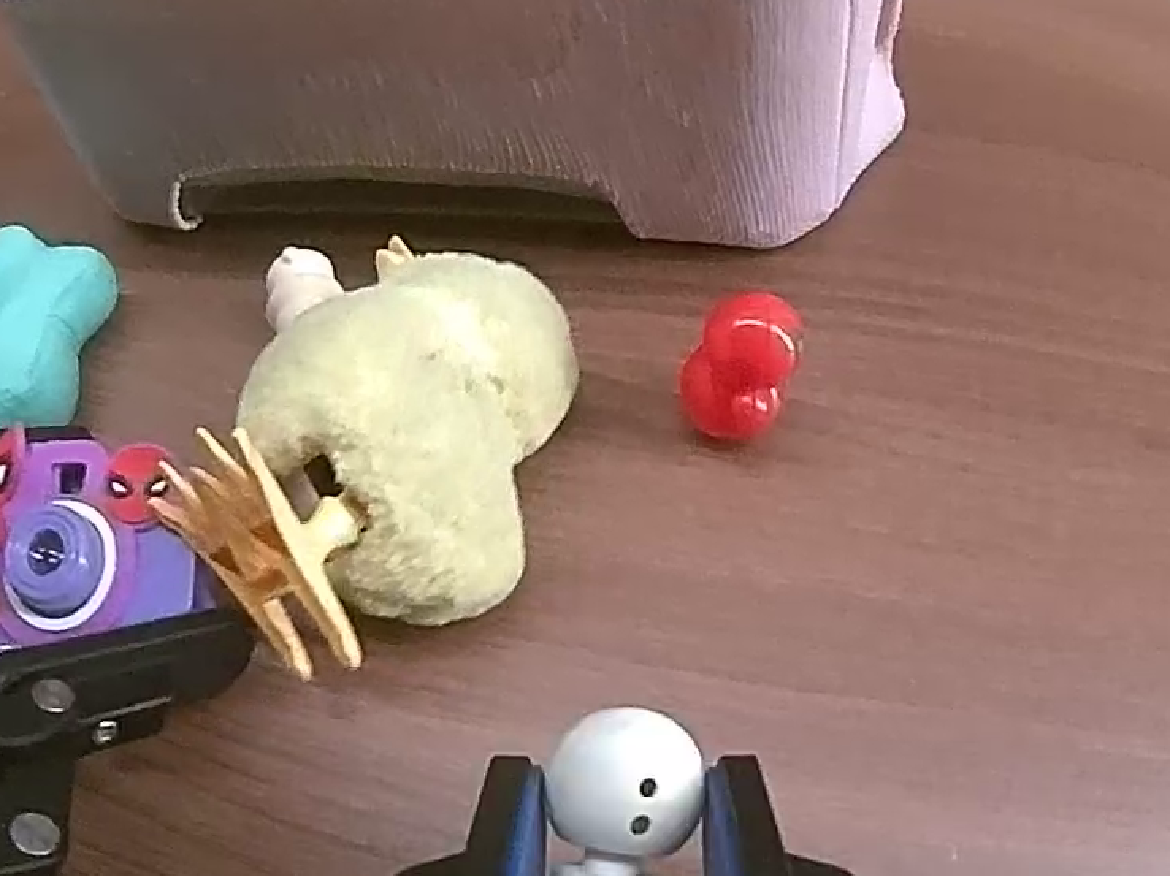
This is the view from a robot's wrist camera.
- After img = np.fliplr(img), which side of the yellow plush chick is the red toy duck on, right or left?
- Left.
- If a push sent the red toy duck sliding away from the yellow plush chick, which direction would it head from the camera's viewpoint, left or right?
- Right.
